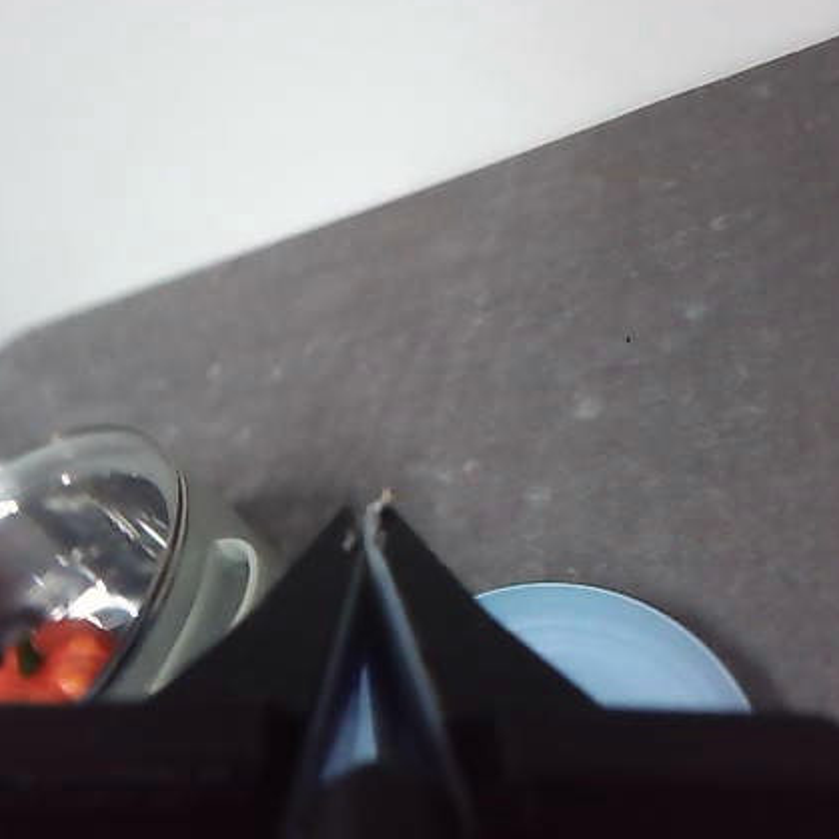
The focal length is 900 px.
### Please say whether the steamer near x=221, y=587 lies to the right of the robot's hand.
No.

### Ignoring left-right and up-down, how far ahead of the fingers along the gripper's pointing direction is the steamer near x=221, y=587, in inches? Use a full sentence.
The forward distance from the fingertips along the gripper's axis to the steamer near x=221, y=587 is 8.2 inches.

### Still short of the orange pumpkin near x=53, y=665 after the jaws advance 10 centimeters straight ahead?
Yes.

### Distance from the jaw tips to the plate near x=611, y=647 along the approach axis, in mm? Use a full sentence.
In the pointing direction, the distance still to close between the jaws and the plate near x=611, y=647 is 201 millimeters.

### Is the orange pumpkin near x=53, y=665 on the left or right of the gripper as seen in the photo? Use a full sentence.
In this image, the orange pumpkin near x=53, y=665 sits on the gripper's left.

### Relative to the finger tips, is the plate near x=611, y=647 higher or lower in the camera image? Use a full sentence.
In the camera image, the plate near x=611, y=647 appears lower than the finger tips.

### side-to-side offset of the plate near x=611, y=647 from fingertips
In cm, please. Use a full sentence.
The arm's lateral step to align the jaws with the plate near x=611, y=647 is 10.5 centimeters right.

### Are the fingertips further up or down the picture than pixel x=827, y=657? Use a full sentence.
In the picture, the fingertips appear further up.

